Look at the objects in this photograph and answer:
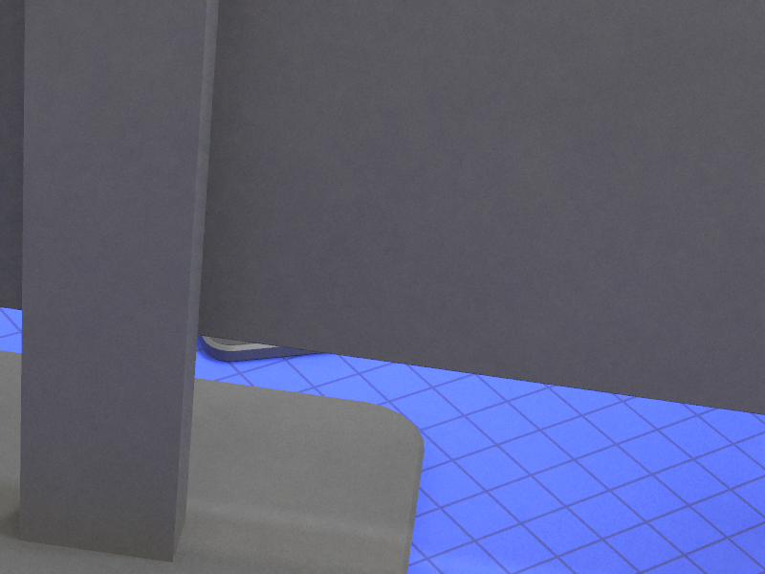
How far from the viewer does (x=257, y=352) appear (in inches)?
33.86

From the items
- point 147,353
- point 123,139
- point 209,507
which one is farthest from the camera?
point 209,507

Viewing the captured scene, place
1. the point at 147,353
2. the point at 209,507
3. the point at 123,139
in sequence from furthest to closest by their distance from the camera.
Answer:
the point at 209,507 > the point at 147,353 > the point at 123,139

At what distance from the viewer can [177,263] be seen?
66.9 centimetres

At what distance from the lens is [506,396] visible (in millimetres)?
859

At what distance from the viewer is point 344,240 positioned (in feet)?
2.260

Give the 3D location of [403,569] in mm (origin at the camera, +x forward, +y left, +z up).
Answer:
(744, -7, -101)

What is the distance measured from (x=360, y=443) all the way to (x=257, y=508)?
2.31 inches

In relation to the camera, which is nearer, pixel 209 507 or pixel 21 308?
pixel 21 308

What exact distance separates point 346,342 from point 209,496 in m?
0.097

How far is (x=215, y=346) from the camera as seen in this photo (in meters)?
0.856

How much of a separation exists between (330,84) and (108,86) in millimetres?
71

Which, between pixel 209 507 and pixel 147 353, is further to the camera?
pixel 209 507

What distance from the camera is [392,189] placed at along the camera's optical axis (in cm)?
67.7

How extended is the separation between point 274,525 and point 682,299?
176mm

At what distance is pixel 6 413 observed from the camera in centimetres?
79.8

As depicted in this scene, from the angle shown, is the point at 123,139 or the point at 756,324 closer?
the point at 123,139

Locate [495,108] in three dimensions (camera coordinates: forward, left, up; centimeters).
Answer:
(65.8, -3.6, 5.6)

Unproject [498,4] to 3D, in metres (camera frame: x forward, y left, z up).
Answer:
(0.639, -0.036, 0.087)

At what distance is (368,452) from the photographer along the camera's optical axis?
801mm

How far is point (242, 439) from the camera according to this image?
800 millimetres

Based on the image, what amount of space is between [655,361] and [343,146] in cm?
13.0

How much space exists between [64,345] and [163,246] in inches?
2.13
